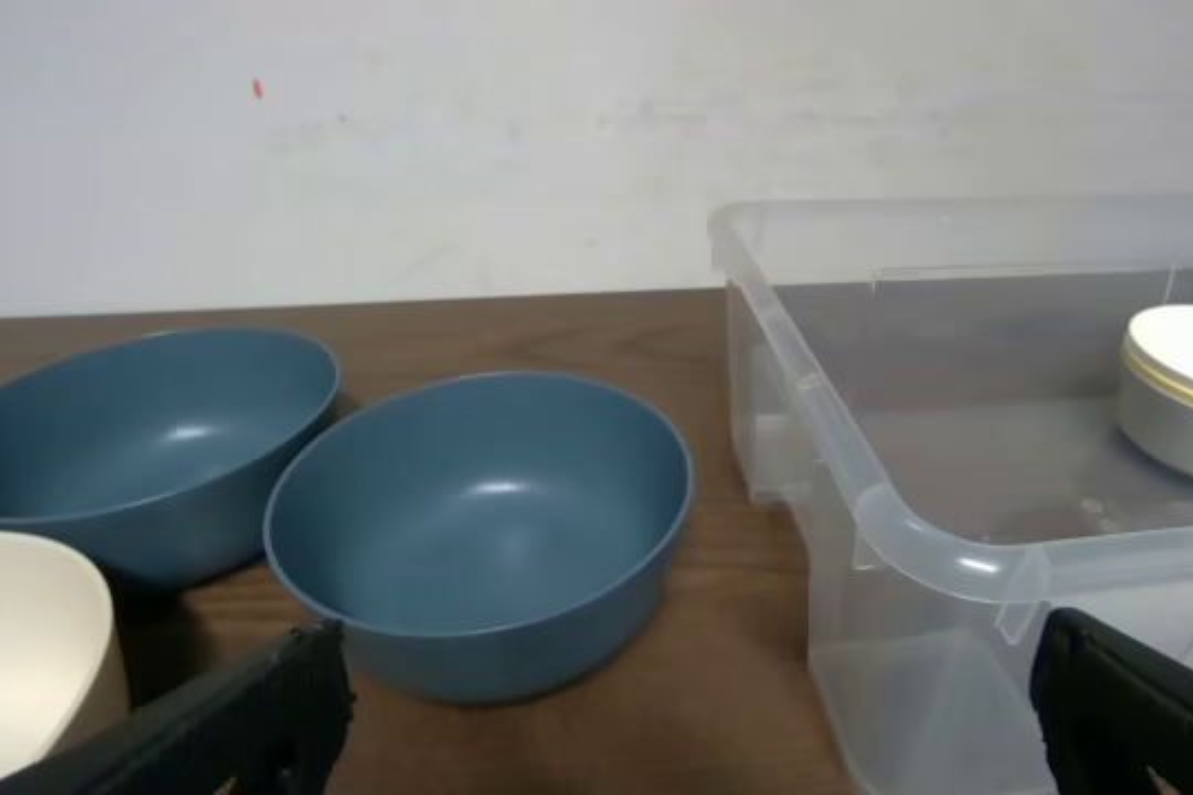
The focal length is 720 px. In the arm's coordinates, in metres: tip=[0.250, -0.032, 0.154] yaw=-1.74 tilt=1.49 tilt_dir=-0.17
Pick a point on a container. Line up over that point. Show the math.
Container: at (937, 542)
Where the gripper would land: below the image
Gap right in the image ≈ 0.060 m
Gap up in the image ≈ 0.058 m
Image right, in the arm's axes = (cos(yaw), sin(yaw)) = (cos(-1.74), sin(-1.74)) = (-0.168, -0.986)
Image up, in the arm's axes = (-sin(yaw), cos(yaw)) = (0.986, -0.168)
Move = gap right × image right + gap up × image up = 0.060 × (-0.168, -0.986) + 0.058 × (0.986, -0.168) = (0.047, -0.069) m
Target = tip + move = (0.250, -0.032) + (0.047, -0.069) = (0.297, -0.101) m
Length of the move = √(0.047² + (-0.069)²) = 0.083 m
Lined up before moving (within 0.02 m)? 0.083 ≥ 0.02, so no
